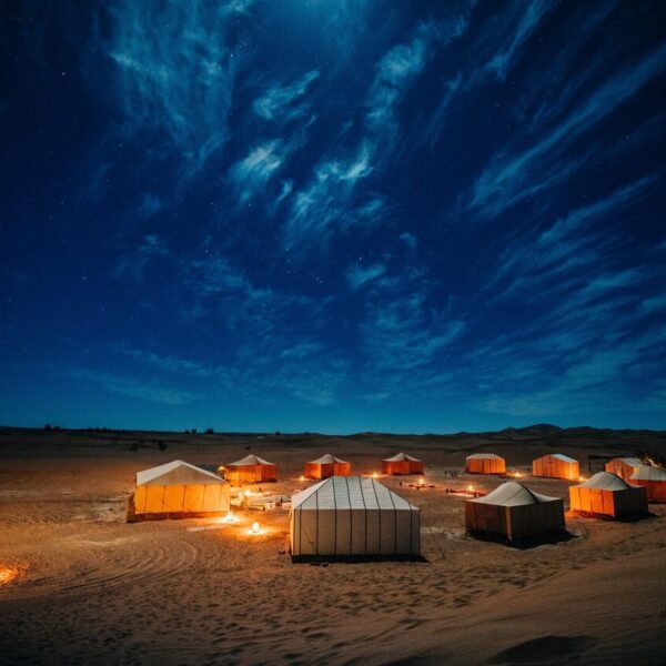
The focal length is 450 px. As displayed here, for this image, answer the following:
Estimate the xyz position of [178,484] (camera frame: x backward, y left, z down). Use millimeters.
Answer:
(-23672, 8220, 8043)

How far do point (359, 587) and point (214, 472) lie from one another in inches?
1429

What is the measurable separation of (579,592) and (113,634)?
9080 mm

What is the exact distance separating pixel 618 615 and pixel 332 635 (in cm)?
462

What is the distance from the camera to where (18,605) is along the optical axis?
10.9 meters

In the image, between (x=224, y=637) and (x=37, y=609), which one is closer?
(x=224, y=637)

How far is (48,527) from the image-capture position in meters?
20.3

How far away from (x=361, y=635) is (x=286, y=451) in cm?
6778

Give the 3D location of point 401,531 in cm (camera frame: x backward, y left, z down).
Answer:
(-1628, -249, 723)

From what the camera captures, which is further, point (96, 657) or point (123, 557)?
point (123, 557)

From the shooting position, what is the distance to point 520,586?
34.7 ft

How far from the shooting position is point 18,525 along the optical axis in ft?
67.5

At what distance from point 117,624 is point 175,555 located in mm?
6667

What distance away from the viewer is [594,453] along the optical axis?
230 feet

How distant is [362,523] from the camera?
53.7 ft

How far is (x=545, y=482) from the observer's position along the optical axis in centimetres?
4084

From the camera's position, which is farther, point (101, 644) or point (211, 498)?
point (211, 498)

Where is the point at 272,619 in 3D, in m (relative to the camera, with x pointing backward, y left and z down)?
(-9.51, 1.29, 6.12)

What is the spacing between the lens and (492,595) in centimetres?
982

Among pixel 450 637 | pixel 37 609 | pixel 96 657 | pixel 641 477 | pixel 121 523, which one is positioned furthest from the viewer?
pixel 641 477

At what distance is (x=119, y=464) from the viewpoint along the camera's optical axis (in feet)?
156

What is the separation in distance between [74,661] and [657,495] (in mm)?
32429

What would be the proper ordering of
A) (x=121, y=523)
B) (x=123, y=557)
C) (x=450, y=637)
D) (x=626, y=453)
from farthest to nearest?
1. (x=626, y=453)
2. (x=121, y=523)
3. (x=123, y=557)
4. (x=450, y=637)
